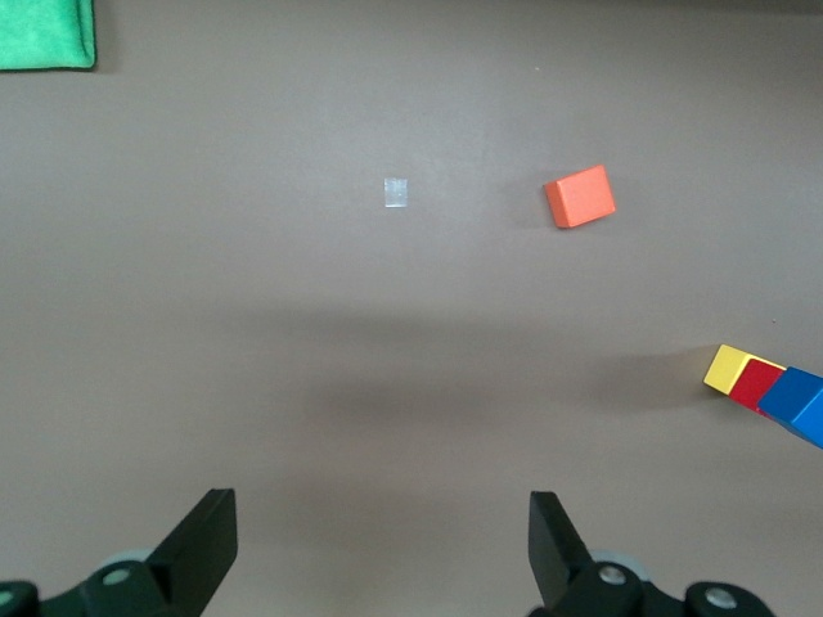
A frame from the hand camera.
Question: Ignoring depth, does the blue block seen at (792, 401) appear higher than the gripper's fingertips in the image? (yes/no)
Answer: yes

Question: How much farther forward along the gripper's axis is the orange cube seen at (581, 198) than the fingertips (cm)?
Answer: 34.7

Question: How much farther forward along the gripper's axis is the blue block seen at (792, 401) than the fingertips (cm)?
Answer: 27.6

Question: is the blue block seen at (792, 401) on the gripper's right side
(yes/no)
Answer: yes

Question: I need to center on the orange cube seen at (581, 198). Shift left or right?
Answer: right

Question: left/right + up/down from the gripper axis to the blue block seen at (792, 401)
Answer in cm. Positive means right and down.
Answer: (34.8, 4.1)

